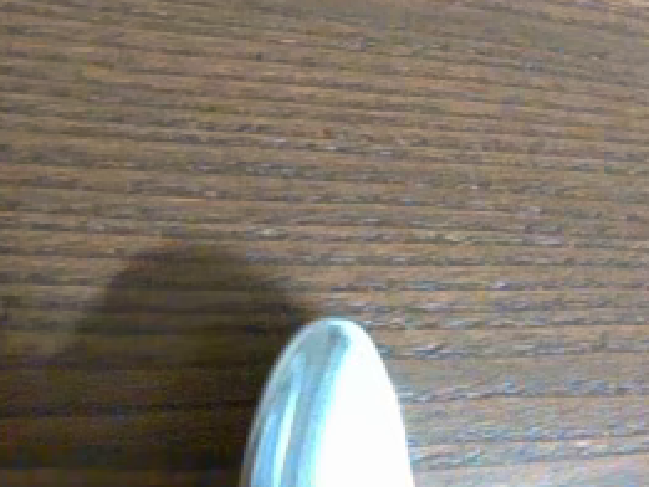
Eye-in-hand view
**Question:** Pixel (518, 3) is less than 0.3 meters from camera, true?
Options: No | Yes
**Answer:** Yes

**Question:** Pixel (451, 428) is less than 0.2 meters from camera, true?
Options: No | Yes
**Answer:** Yes

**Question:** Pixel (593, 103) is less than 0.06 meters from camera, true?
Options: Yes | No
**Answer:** No

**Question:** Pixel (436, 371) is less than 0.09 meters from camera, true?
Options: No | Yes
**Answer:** No

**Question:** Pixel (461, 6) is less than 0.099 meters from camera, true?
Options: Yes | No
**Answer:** No

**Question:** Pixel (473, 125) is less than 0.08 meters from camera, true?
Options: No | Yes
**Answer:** No

